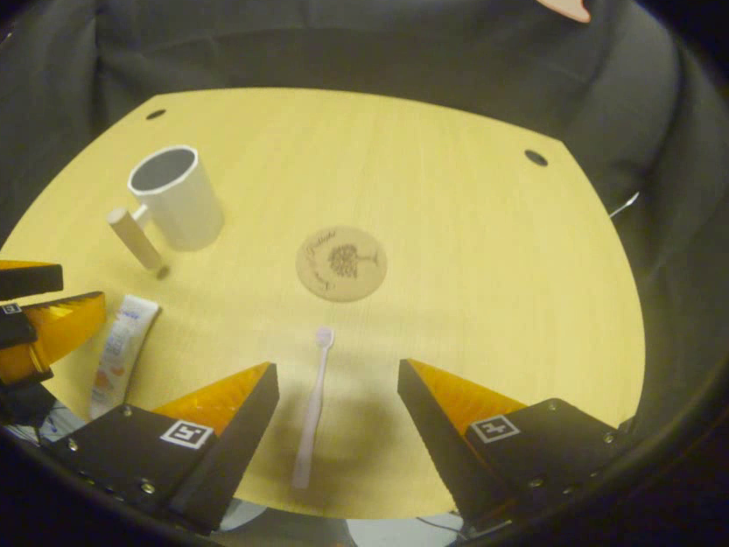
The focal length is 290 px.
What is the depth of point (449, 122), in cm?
50.6
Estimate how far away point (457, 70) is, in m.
0.438
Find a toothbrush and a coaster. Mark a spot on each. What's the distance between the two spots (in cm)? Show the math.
Toothbrush: at (323, 338), depth ≈ 25.1 cm
Coaster: at (342, 259), depth ≈ 30.8 cm
Gap across the image ≈ 8.3 cm
Depth gap = 30.8 - 25.1 = 5.7 cm
Straight-line distance = sqrt(gap across the image^2 + depth gap^2) = sqrt(8.3^2 + 5.7^2) = 10.1 cm
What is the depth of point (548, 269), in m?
0.272
